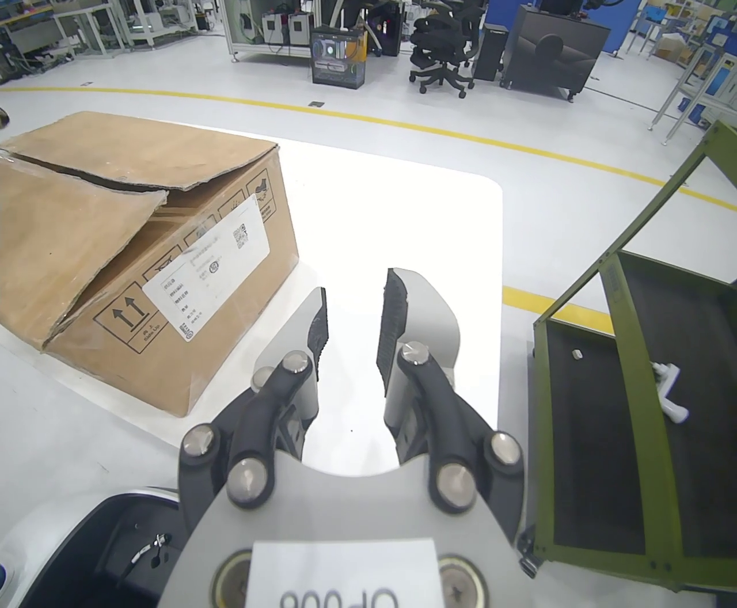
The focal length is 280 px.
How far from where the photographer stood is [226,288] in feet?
0.866

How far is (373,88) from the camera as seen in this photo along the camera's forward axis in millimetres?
2572

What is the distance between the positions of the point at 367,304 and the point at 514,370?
83.5cm

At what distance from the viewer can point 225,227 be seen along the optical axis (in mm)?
238

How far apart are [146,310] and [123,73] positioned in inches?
167.59

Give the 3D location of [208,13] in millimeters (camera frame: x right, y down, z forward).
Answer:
(-2243, -4157, 3745)

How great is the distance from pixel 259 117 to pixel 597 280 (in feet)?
8.063

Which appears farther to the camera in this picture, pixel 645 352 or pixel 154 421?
pixel 645 352

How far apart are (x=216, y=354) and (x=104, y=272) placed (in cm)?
13.9

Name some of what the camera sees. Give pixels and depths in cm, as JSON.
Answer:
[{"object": "cart", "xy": [599, 403], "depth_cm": 76.0}, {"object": "box", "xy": [116, 242], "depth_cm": 16.9}]

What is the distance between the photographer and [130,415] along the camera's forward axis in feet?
0.887

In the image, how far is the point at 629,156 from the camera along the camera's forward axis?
2054 mm

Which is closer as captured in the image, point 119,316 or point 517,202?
point 119,316

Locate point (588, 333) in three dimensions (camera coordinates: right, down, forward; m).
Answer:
(0.779, 0.139, 0.902)

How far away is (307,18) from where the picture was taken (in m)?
2.566

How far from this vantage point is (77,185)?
8.00 inches

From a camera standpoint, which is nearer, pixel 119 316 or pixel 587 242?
pixel 119 316

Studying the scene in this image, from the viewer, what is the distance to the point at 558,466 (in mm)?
657
